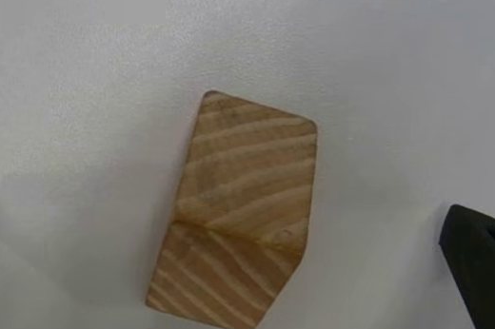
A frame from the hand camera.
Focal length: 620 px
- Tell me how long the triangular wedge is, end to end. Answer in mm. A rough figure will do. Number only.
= 47
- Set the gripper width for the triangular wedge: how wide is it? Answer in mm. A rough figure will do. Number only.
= 25
